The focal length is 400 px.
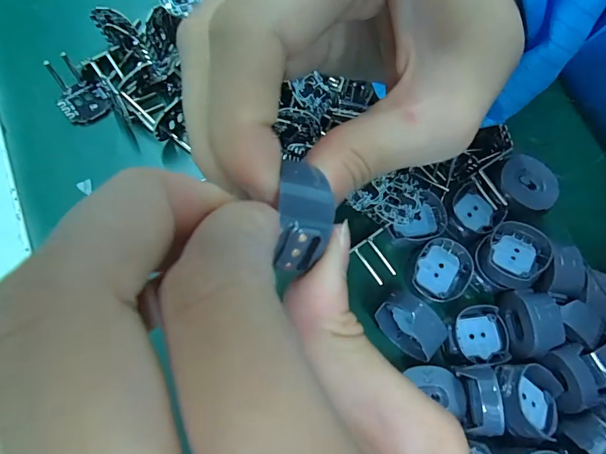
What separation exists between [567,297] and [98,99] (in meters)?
0.23

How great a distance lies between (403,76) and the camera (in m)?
0.11

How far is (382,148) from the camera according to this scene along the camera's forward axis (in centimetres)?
10.6

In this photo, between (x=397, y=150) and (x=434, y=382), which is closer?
(x=397, y=150)

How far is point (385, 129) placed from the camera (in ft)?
0.35

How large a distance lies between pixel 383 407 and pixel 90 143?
0.583 ft

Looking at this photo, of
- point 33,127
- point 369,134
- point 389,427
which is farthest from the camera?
point 33,127

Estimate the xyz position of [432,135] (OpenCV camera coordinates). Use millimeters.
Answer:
(35, -25, 107)

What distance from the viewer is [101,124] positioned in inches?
7.55

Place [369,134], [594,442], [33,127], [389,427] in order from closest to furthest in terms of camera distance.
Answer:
[389,427], [369,134], [594,442], [33,127]

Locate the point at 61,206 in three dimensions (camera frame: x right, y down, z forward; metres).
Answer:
(-0.108, -0.009, 0.176)

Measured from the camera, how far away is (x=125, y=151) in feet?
0.62

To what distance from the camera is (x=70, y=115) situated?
190 mm

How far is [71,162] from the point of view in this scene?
185 millimetres

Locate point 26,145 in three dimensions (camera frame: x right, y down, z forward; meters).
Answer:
(-0.128, -0.038, 0.183)

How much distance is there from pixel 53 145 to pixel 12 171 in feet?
0.07

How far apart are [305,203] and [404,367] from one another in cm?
10.0

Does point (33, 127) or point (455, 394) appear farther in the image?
point (33, 127)

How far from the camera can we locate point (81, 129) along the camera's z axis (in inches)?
7.49

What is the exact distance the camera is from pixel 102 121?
0.630ft

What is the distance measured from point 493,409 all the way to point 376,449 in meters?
0.10

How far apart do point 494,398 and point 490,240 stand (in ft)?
0.22

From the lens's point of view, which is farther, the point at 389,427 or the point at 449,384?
the point at 449,384
